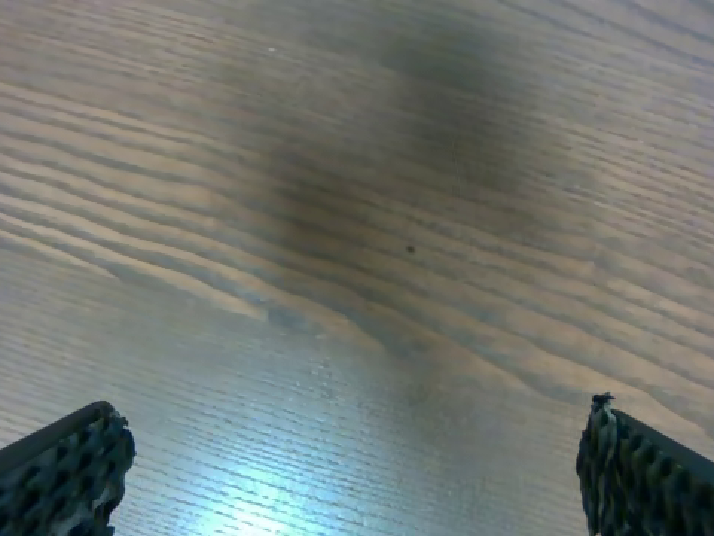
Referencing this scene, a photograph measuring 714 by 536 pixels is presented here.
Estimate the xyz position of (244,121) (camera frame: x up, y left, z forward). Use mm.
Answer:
(75, 58, 247)

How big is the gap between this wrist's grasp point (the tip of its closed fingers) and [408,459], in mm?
145

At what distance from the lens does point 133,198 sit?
24.1 cm

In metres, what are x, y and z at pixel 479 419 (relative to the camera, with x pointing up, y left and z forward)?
(-0.072, -0.059, 0.230)

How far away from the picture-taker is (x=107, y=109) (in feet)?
0.809

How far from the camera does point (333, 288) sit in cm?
23.7

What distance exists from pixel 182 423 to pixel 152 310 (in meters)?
0.056

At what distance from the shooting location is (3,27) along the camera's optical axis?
0.251 m

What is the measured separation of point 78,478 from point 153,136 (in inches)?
7.96

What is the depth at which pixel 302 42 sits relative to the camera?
254mm

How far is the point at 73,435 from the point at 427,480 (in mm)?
180

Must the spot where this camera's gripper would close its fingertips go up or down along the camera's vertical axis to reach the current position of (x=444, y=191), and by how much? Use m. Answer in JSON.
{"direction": "up", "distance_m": 0.073}

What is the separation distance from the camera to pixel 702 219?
0.805 ft

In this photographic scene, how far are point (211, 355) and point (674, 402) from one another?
0.741 ft

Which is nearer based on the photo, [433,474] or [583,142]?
[433,474]

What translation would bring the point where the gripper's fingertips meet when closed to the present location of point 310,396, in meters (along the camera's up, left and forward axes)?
(-0.027, 0.022, 0.135)

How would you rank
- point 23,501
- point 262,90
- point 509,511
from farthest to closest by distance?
point 262,90 → point 509,511 → point 23,501

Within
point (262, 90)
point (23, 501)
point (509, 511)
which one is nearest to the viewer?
point (23, 501)

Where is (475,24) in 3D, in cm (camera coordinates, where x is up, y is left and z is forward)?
(13.1, -6.3, 25.8)

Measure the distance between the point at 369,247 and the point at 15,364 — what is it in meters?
0.178

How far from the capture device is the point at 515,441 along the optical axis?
9.01 inches

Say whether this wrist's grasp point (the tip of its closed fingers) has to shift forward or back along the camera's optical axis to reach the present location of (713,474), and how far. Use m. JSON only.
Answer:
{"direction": "back", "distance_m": 0.028}

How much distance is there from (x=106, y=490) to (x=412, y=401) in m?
0.161

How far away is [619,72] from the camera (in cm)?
25.6

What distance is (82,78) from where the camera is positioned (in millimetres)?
249

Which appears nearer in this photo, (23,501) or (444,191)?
(23,501)

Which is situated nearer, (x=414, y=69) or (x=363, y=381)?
(x=363, y=381)
